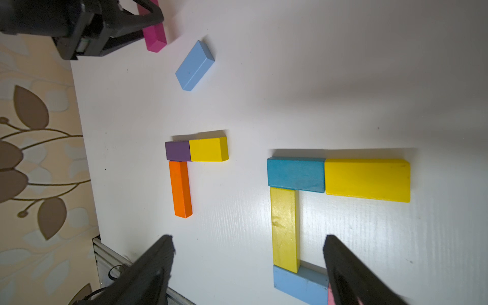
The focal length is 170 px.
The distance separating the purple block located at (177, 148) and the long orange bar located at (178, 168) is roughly 30 mm.
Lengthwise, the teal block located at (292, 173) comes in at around 57 mm.
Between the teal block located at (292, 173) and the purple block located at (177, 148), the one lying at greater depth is the purple block.
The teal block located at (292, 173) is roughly 31 mm across.
